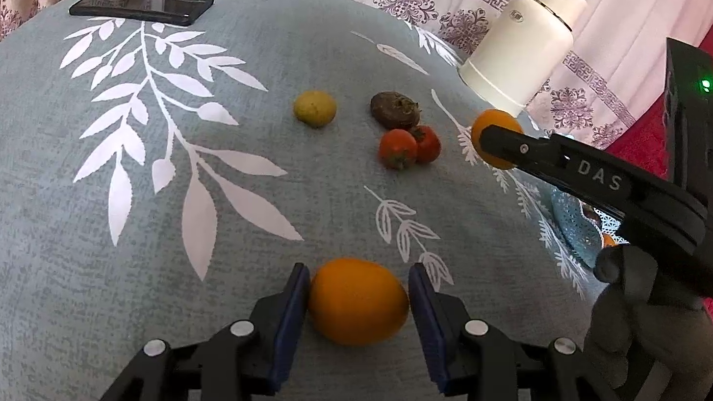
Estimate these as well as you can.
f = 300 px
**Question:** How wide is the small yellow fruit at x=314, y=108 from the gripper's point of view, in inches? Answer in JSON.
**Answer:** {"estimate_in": 1.1}

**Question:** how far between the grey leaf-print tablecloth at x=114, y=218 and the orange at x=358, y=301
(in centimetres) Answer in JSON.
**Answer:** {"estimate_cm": 11.3}

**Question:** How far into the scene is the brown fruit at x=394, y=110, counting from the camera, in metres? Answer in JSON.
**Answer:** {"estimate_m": 0.232}

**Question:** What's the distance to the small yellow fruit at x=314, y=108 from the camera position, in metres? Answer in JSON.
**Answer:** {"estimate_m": 0.192}

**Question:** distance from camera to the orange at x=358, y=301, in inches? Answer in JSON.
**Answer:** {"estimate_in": 4.0}

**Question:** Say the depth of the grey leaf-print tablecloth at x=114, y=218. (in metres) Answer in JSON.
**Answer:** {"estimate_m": 0.103}

